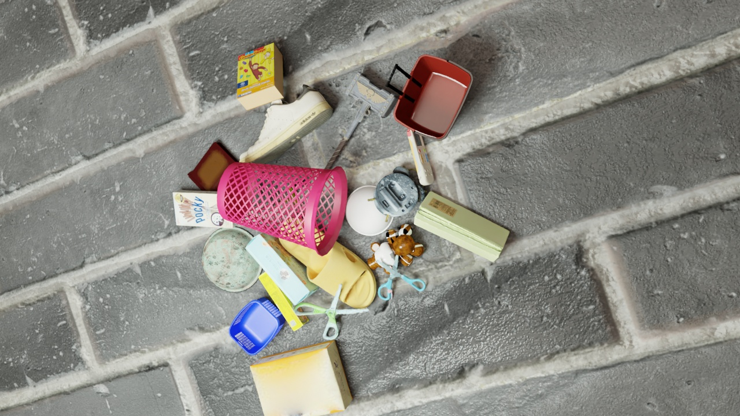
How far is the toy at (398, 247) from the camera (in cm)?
112.7
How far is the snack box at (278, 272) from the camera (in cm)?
118.0
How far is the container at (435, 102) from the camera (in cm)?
101.0
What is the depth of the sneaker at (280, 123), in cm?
115.0
